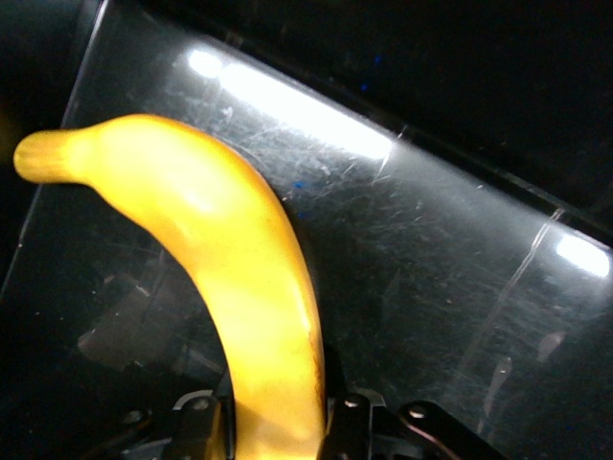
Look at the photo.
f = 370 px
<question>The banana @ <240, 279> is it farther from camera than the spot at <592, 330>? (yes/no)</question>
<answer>No</answer>
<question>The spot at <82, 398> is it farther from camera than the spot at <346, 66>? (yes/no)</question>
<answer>Yes</answer>
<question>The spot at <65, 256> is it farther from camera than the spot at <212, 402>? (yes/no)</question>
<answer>Yes</answer>
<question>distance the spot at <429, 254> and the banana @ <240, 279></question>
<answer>0.079 metres</answer>
